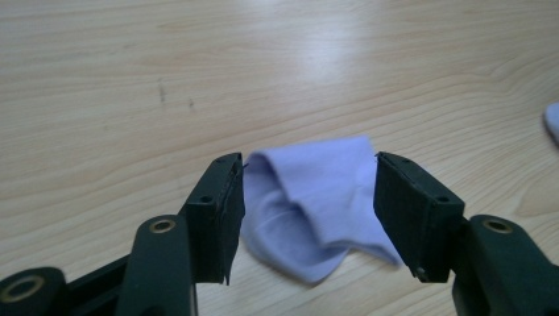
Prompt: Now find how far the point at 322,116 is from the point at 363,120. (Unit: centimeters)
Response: That's roughly 3.4 centimeters.

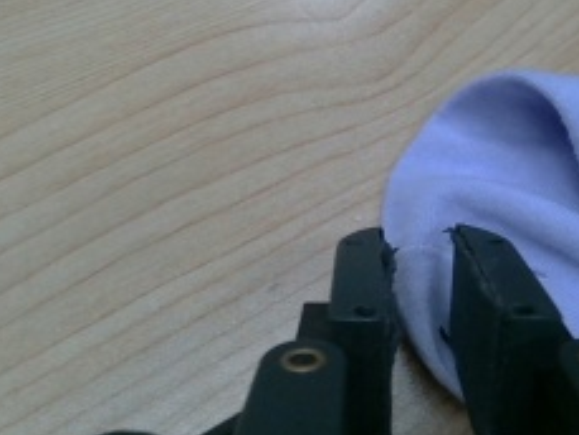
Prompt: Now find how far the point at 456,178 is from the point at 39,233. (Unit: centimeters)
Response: That's roughly 9.1 centimeters.

